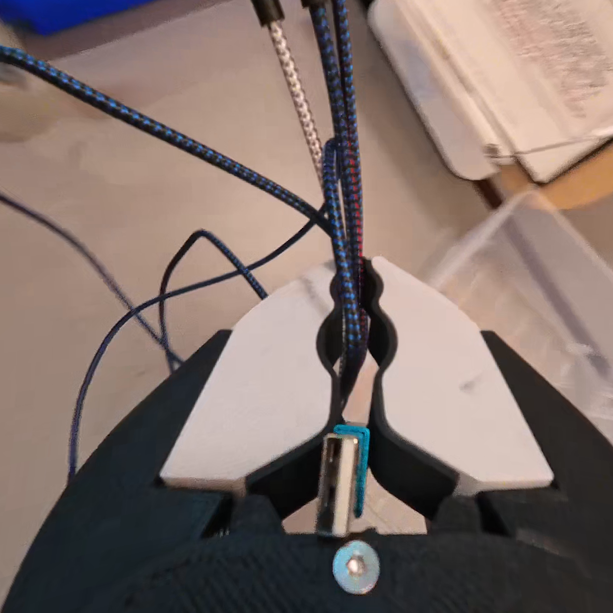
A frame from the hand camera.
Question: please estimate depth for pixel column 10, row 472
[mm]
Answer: 330 millimeters

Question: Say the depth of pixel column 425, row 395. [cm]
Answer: 7.7 centimeters

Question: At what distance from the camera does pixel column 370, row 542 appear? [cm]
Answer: 5.2 centimeters

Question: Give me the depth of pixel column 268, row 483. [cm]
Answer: 6.8 centimeters

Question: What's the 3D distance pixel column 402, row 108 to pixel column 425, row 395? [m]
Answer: 0.411 meters

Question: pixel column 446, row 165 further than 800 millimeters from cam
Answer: No

